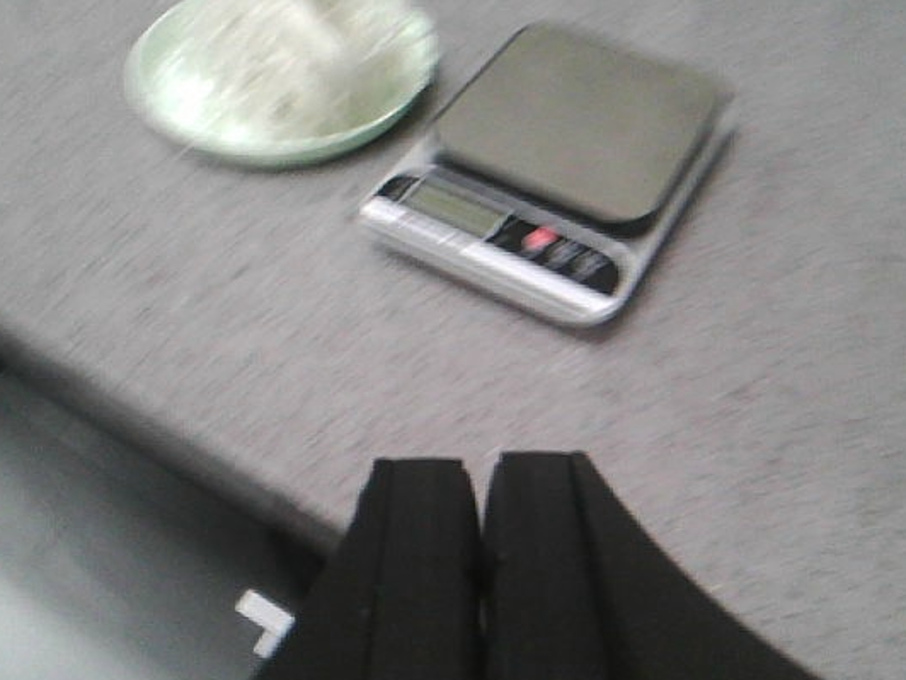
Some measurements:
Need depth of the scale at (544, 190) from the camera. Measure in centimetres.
43 centimetres
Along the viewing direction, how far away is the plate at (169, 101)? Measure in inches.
20 inches
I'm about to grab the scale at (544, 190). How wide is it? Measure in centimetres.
14 centimetres
